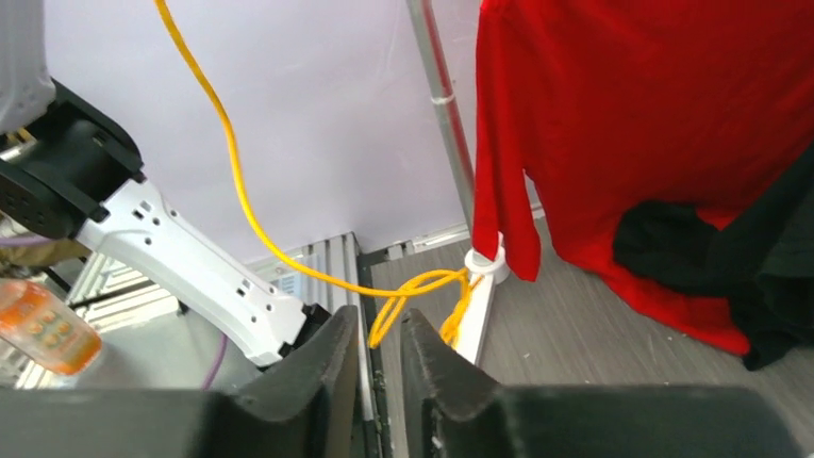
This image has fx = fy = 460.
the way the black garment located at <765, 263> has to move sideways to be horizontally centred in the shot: left.
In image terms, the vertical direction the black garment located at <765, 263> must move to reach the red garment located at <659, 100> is up.
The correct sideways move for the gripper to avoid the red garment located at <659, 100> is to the left.
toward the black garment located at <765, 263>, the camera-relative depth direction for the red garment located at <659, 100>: closer
